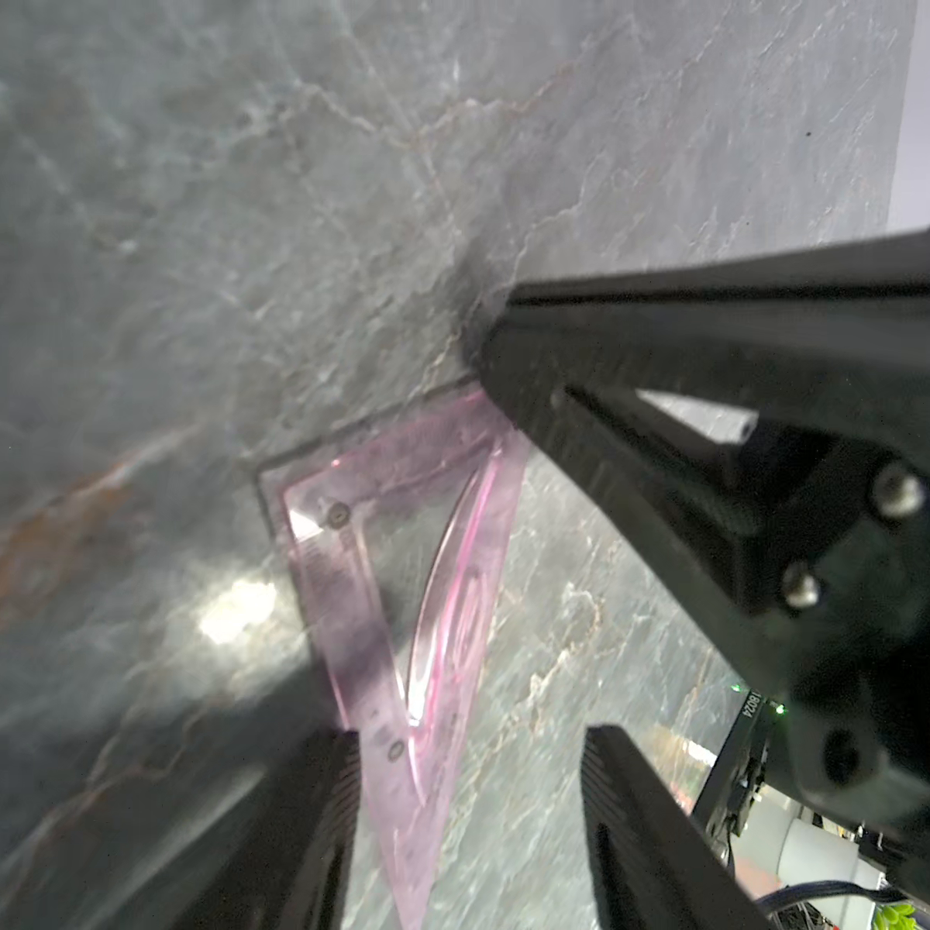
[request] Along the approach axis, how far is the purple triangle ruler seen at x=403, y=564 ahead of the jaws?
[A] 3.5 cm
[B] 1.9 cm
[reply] B
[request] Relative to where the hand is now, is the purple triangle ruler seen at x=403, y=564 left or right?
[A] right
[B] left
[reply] B
